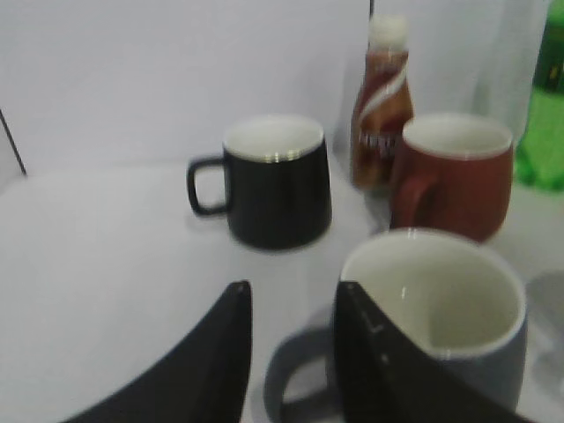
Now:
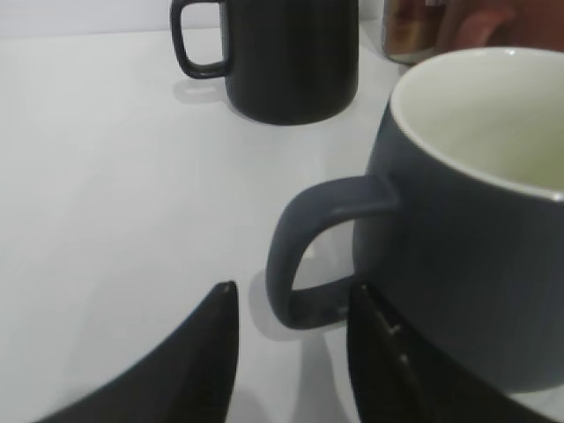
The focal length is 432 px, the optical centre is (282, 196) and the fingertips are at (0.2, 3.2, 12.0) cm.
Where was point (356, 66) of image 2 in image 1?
[329, 204]
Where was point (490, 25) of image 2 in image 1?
[420, 189]
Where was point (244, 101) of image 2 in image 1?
[242, 232]
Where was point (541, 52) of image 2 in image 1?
[435, 235]
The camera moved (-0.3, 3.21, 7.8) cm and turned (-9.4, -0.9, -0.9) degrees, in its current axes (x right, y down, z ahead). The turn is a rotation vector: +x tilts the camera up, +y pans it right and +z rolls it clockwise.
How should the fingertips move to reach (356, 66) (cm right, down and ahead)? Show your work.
Match in image 1: (329, 204)
Lens distortion: small
Without the rotation = (329, 204) rotated by (9.4, 0.9, 0.9) degrees = (337, 133)
Shift in y = 133 - 66 = 67 px
Pixels from centre = 133 - 196 = -63 px
Depth = (focal length * move down - pixels from centre * move ahead) / shift = (432 * 3.21 - (-63) * 7.8) / 67 = (1386.72 - (-491.4)) / 67 = 1878.12 / 67 = 28.0 cm
Right of the camera = (x - centre x) * depth / focal length = (356 - 282) * 28.0 / 432 = 4.8 cm
Down from the camera = (y - centre y) * depth / focal length = (66 - 196) * 28.0 / 432 = -8.4 cm
Offset = (right, down, depth) - fingertips = (4.8, -8.4, 28.0) - (0.2, 3.2, 12.0) = (4.6, -11.6, 16.0) cm
Would the fingertips close on that exact spot? no
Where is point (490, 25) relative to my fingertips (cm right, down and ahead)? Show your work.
Match in image 1: (420, 189)
Lens distortion: small
Without the rotation = (420, 189) rotated by (9.4, 0.9, 0.9) degrees = (430, 119)
Shift in y = 119 - 25 = 94 px
Pixels from centre = 119 - 196 = -77 px
Depth = (focal length * move down - pixels from centre * move ahead) / shift = (432 * 3.21 - (-77) * 7.8) / 94 = (1386.72 - (-600.6)) / 94 = 1987.32 / 94 = 21.1 cm
Right of the camera = (x - centre x) * depth / focal length = (490 - 282) * 21.1 / 432 = 10.2 cm
Down from the camera = (y - centre y) * depth / focal length = (25 - 196) * 21.1 / 432 = -8.4 cm
Offset = (right, down, depth) - fingertips = (10.2, -8.4, 21.1) - (0.2, 3.2, 12.0) = (10.0, -11.6, 9.1) cm
Would the fingertips close on that exact spot? no
